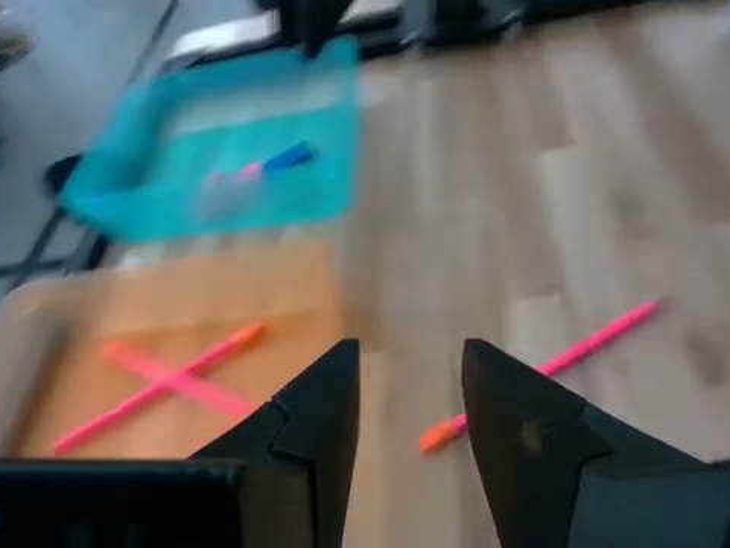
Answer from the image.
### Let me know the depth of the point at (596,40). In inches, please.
Looks like 19.7 inches.

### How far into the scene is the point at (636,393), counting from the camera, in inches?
Around 11.1 inches.

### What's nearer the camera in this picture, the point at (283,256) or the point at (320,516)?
The point at (320,516) is closest.

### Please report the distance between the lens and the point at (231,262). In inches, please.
That's 14.2 inches.

